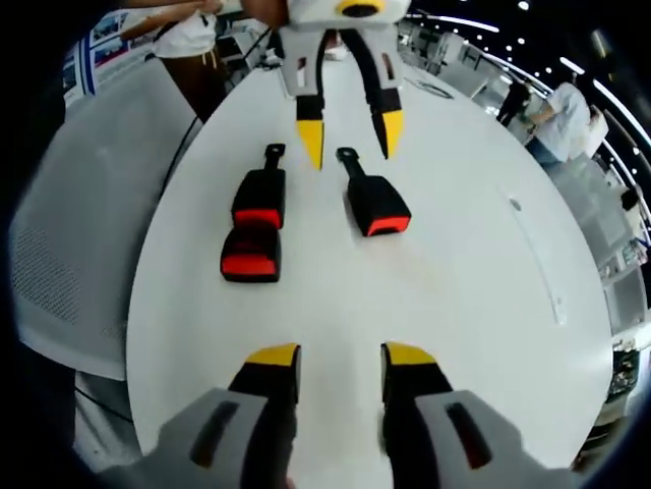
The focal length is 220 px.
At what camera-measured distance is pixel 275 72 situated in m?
0.532

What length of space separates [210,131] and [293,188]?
9.16 inches

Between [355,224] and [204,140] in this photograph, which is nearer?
[355,224]

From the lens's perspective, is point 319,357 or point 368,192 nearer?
point 319,357

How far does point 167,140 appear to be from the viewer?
0.244 metres

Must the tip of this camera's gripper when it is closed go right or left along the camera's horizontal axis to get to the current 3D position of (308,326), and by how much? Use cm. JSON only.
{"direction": "left", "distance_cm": 2.4}

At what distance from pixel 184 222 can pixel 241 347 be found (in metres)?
0.154

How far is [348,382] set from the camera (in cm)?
14.7

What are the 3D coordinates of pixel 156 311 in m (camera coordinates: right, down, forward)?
(-0.170, 0.060, 0.148)

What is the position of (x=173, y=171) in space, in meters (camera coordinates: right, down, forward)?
(-0.262, -0.126, 0.264)

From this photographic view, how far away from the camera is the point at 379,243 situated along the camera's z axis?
8.58 inches

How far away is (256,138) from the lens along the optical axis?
0.294 metres

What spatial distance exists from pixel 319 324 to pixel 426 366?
106mm

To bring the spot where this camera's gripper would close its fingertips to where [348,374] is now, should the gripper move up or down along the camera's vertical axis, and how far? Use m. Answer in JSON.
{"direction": "down", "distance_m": 0.039}

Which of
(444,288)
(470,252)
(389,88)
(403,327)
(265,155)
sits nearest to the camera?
(389,88)

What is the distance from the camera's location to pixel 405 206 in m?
0.207

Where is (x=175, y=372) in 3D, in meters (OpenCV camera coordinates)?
(-0.137, 0.108, 0.125)

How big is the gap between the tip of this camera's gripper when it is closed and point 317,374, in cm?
4.7

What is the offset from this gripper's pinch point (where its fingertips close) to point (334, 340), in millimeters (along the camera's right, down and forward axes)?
(-3, 13, 39)

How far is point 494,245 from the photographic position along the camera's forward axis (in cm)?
24.5

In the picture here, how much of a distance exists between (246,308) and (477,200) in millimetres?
358

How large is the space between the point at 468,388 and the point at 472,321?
0.239 feet

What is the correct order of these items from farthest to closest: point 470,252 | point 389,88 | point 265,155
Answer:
point 265,155, point 470,252, point 389,88

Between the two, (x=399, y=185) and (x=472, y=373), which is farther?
(x=399, y=185)

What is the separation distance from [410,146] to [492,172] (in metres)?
0.218

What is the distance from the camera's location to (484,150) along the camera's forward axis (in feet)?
1.367

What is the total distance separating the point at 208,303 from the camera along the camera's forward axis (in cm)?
16.4
